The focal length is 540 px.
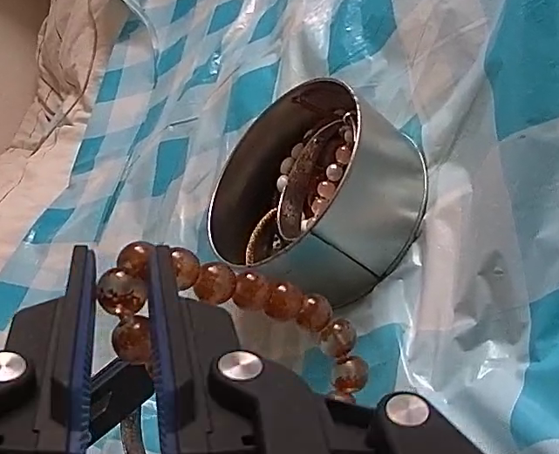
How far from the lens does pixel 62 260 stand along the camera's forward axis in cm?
50.1

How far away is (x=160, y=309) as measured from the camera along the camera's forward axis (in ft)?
0.336

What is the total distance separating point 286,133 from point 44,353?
21.6 centimetres

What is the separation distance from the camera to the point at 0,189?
0.639m

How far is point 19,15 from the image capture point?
0.994 meters

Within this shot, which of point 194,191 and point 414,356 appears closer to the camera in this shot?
point 414,356

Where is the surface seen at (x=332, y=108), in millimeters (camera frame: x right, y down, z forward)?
(27, -56, 258)

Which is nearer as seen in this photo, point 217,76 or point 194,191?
point 194,191

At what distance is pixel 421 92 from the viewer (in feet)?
0.820

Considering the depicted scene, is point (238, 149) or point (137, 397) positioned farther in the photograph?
point (238, 149)

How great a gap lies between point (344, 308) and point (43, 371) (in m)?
0.170

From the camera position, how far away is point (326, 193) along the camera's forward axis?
9.65 inches

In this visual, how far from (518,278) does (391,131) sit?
0.310 feet

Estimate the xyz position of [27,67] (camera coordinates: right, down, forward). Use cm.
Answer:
(-51.1, -32.5, 97.7)

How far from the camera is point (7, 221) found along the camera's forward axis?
56.8 cm

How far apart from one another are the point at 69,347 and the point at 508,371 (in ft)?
0.399

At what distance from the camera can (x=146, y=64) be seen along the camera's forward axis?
25.79 inches
